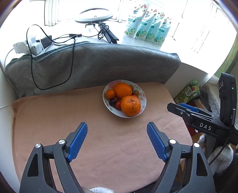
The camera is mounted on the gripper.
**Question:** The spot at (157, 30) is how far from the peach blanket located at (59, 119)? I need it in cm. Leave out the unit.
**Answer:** 64

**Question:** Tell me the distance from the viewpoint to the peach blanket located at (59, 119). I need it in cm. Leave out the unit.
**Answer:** 28

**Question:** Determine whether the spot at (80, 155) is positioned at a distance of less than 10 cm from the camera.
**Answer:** no

